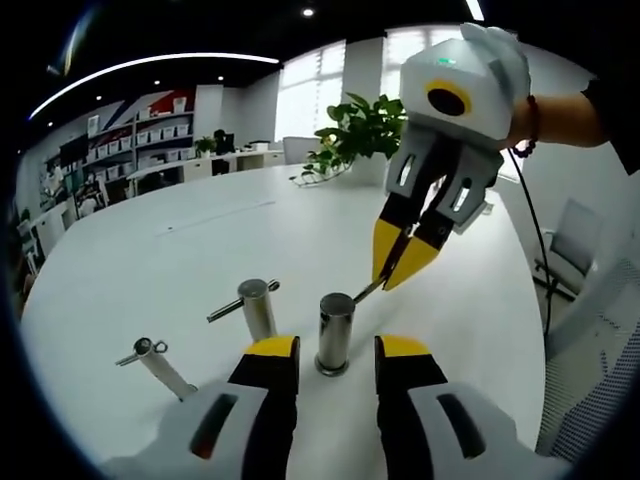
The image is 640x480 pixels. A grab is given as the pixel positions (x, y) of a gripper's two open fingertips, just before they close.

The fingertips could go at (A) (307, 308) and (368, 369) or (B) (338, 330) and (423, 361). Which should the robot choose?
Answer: A

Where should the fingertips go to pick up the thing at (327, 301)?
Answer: [[294, 320], [378, 352]]

